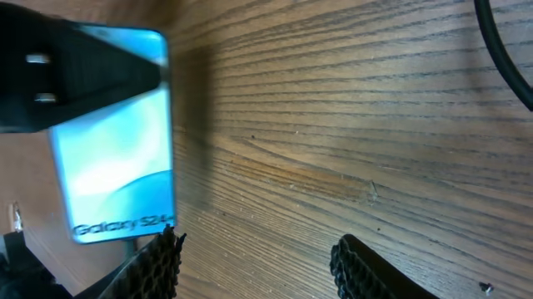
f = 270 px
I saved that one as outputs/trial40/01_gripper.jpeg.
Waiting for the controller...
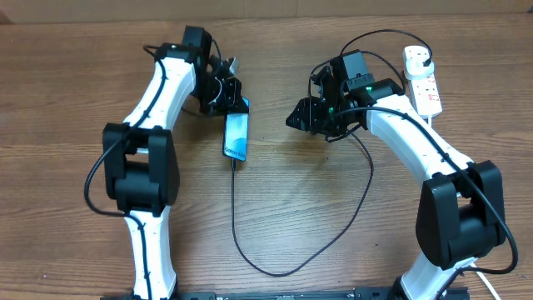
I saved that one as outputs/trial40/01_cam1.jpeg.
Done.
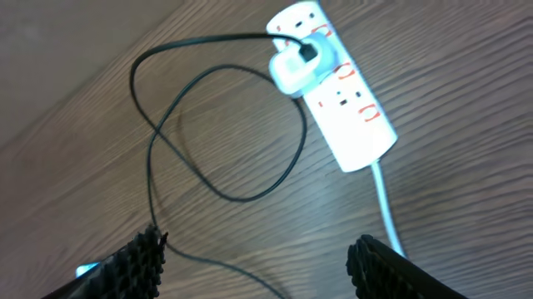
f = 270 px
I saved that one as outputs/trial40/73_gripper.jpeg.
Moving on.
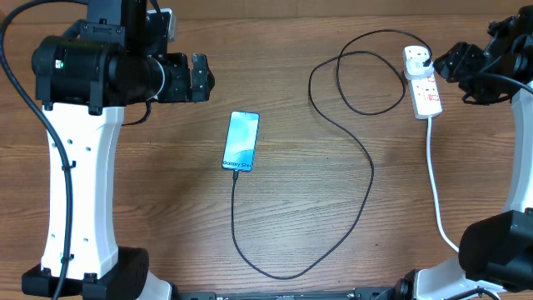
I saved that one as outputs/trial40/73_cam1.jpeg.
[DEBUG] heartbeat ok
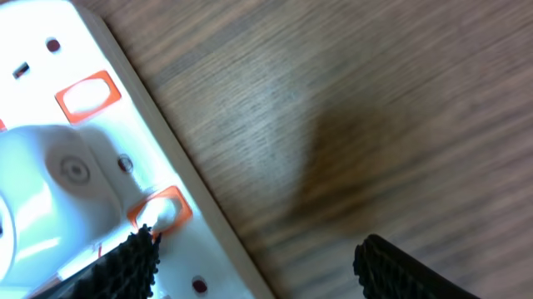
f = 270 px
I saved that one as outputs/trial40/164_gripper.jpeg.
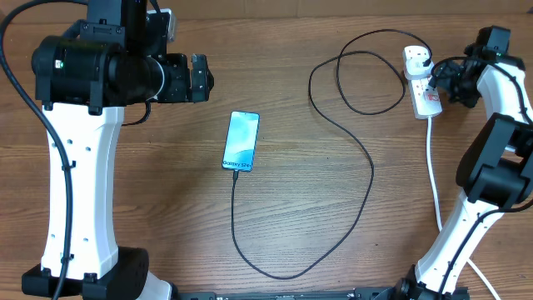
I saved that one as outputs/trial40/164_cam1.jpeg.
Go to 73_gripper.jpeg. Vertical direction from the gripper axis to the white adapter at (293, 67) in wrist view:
up
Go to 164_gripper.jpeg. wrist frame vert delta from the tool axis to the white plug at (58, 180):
up by 0.032 m
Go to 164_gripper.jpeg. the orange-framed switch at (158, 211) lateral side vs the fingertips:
left
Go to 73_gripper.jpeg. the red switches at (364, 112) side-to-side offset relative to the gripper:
right by 0.107 m
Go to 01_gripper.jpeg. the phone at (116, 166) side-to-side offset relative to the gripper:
left by 0.107 m
